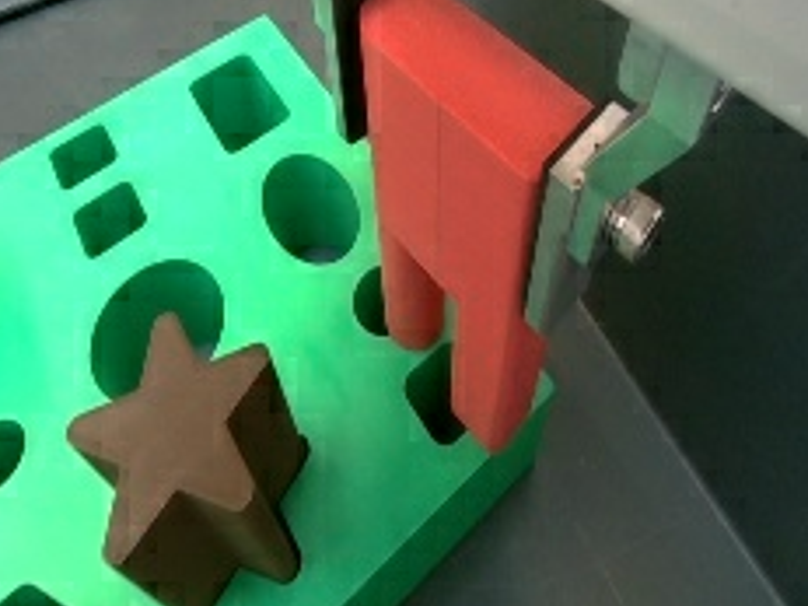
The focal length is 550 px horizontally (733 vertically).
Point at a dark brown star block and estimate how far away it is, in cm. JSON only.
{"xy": [187, 471], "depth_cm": 13.6}
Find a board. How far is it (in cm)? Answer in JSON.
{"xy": [201, 310], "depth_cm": 25.2}
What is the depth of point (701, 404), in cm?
22.8
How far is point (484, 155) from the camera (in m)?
0.115
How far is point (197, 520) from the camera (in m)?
0.145
